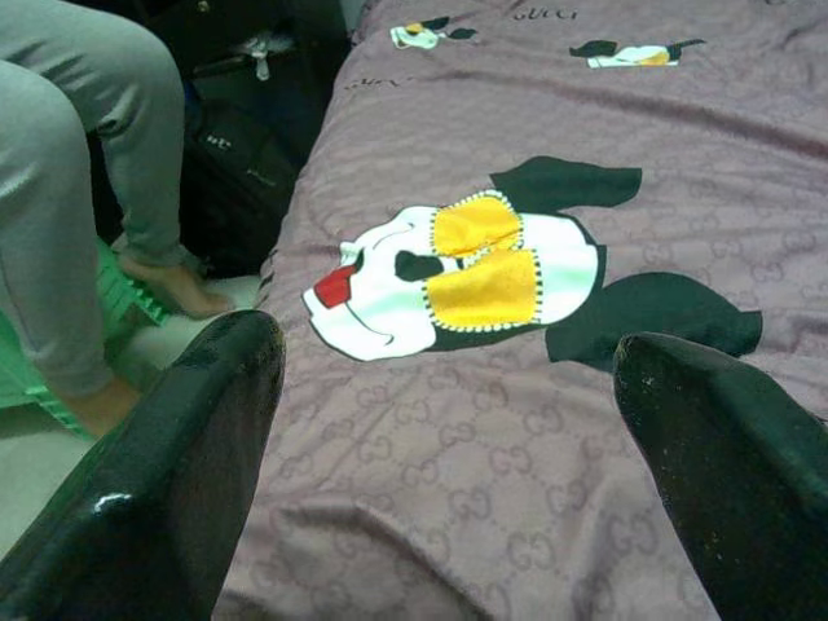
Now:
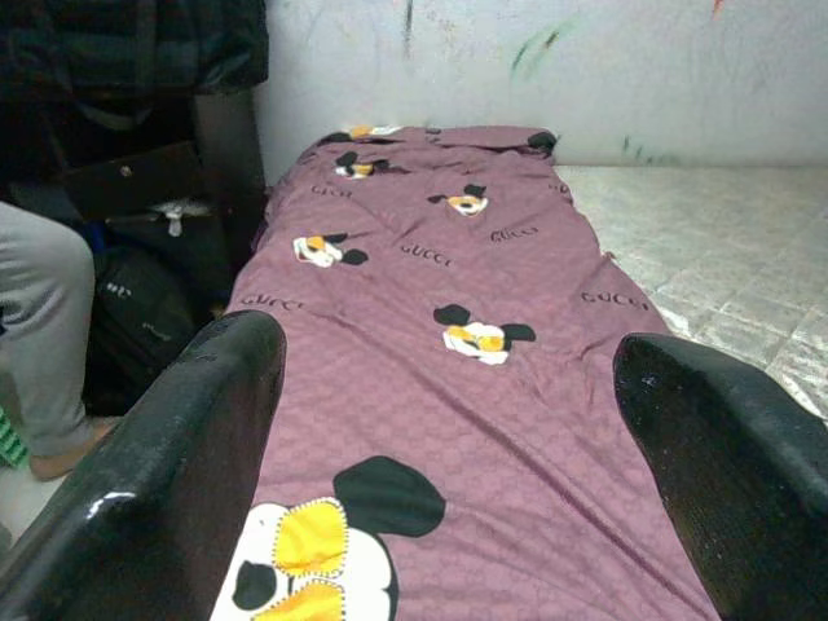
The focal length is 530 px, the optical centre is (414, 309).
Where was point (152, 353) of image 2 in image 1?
[259, 198]
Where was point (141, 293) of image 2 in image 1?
[240, 143]
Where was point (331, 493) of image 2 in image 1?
[491, 187]
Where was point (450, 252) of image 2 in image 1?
[575, 7]
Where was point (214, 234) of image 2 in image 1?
[301, 75]
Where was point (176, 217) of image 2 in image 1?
[262, 57]
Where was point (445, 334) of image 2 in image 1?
[591, 60]
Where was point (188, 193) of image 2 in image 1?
[268, 24]
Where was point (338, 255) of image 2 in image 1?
[442, 35]
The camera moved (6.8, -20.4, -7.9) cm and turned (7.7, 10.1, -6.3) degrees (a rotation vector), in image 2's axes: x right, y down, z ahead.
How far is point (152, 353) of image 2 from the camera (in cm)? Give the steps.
In image 1: (259, 198)
Lens distortion: small
With the camera's turn undone = (259, 198) rotated by (-7.7, -10.1, 6.3) degrees = (166, 244)
Parallax in y = 244 - 353 = -109 px
Pixels from centre = 244 - 309 = -65 px
Depth = (focal length × move down - pixels from centre × move ahead) / parallax = (530 × (-20.4) - (-65) × (-7.9)) / (-109) = (-10812 - 513.5) / (-109) = -11325.5 / (-109) = 103.9 cm
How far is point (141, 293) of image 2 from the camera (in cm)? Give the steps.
In image 1: (240, 143)
Lens distortion: small
With the camera's turn undone = (240, 143) rotated by (-7.7, -10.1, 6.3) degrees = (154, 186)
Parallax in y = 186 - 293 = -107 px
Pixels from centre = 186 - 309 = -123 px
Depth = (focal length × move down - pixels from centre × move ahead) / parallax = (530 × (-20.4) - (-123) × (-7.9)) / (-107) = (-10812 - 971.7) / (-107) = -11783.7 / (-107) = 110.1 cm
